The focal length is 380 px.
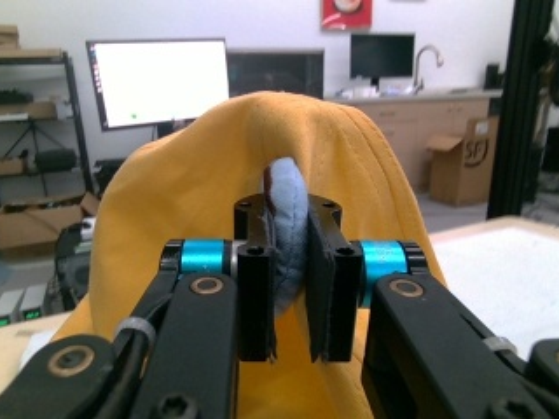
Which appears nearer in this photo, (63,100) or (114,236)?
(114,236)

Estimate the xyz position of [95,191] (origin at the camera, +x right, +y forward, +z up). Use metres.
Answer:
(-1.405, 2.778, 0.139)

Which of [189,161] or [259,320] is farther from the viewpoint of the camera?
[189,161]

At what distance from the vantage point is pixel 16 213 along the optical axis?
212.6 centimetres

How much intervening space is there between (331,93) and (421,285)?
346.2cm

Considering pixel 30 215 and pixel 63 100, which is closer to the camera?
pixel 30 215

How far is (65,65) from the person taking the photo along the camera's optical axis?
245.6 centimetres

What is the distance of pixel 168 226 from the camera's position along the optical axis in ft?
0.53

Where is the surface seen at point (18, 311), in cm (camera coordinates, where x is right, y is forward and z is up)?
(-103.7, 141.5, -40.7)

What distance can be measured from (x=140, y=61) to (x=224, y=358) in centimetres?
176.5

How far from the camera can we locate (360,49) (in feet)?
10.87

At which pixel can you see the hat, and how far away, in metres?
(245, 149), 0.146 metres

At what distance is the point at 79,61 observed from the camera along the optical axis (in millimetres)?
2650

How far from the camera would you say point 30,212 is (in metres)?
2.17

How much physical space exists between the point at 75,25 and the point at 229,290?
3.19 m

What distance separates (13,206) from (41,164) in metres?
0.40

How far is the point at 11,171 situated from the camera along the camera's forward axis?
2.50 meters

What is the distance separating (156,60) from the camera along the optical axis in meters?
1.62
